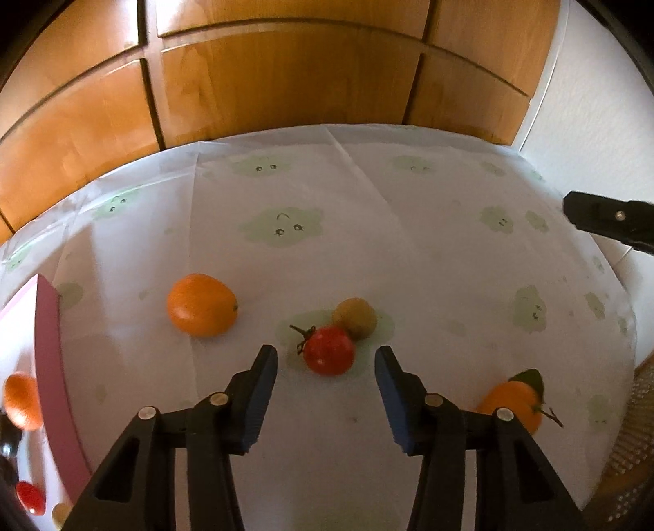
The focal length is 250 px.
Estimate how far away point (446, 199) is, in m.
0.232
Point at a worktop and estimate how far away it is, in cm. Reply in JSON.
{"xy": [409, 253], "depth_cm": 18.2}
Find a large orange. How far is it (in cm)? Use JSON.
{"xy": [202, 304], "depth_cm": 11.4}
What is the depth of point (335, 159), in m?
0.245
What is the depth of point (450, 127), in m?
0.371
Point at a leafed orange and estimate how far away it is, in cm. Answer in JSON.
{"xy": [513, 402], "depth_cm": 9.4}
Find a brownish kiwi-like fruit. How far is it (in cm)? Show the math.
Location: (354, 319)
Endpoints: (338, 304), (373, 331)
Apparent size = √((373 - 338)² + (331 - 304)²) = 44 px
Actual size ≈ 2.4 cm
Distance = focal length · actual size / apparent size = 250 · 2.4 / 44 = 13.6 cm
